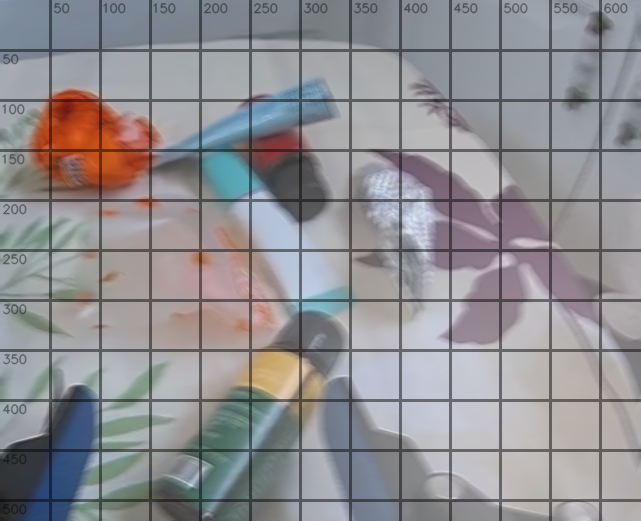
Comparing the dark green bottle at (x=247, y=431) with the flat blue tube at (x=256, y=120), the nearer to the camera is the dark green bottle.
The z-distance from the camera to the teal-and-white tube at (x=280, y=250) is 6.9 in.
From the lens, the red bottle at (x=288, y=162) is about 7.7 in away.
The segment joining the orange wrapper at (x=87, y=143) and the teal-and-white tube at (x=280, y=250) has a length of 3.6 in.
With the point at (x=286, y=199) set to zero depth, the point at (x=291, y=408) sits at -2.8 in.
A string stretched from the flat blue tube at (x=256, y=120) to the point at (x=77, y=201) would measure 3.4 in.
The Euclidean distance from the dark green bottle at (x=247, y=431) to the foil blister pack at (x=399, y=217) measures 4.1 in.
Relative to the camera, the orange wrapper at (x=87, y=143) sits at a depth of 7.0 in.
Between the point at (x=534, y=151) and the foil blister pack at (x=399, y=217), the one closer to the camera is the foil blister pack at (x=399, y=217).
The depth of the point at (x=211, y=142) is 7.9 in.
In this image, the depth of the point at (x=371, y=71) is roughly 12.7 in.
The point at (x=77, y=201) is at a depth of 7.5 in.
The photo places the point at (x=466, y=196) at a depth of 8.9 in.
